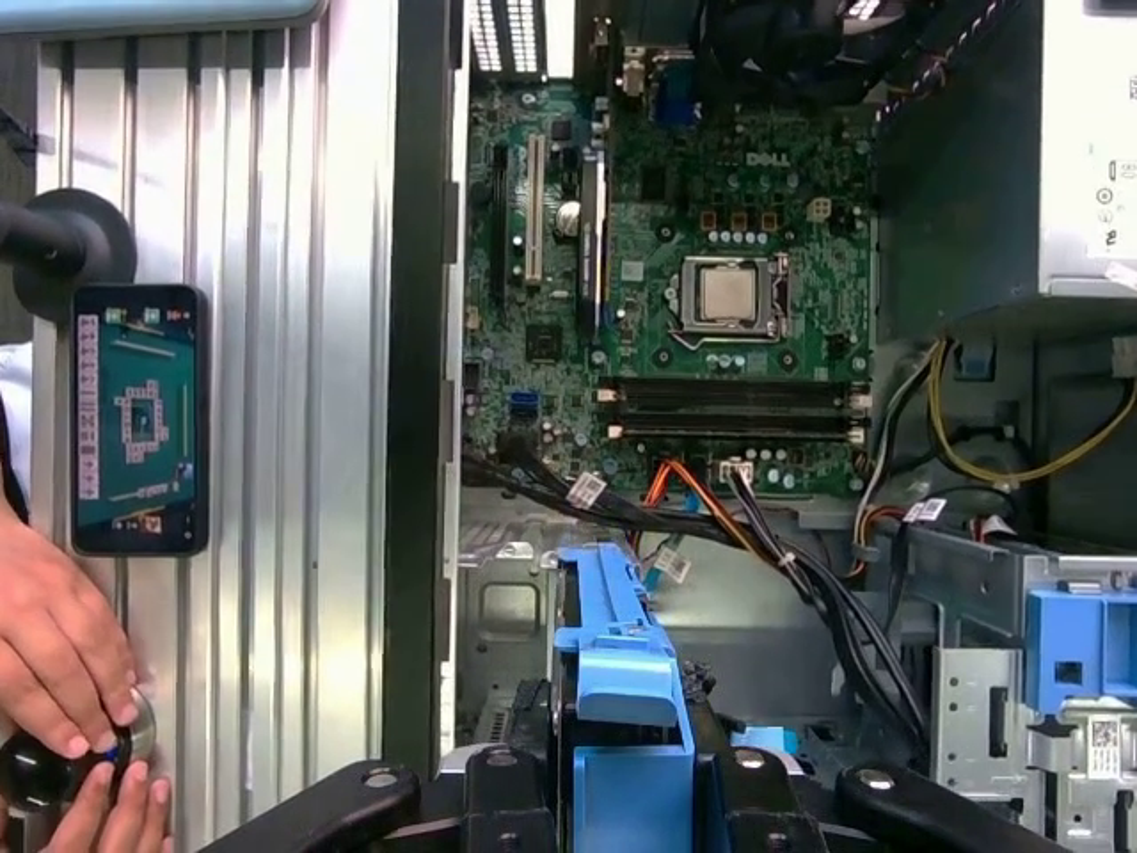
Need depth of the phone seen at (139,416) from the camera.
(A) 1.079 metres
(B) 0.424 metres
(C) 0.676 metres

(B) 0.424 metres

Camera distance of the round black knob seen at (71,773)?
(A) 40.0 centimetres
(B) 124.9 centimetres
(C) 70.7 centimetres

(A) 40.0 centimetres

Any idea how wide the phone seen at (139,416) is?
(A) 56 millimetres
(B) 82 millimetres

(B) 82 millimetres

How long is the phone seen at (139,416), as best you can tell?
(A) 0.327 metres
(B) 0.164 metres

(B) 0.164 metres

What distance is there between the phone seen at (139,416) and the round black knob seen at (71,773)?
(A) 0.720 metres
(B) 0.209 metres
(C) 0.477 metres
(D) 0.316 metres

(B) 0.209 metres

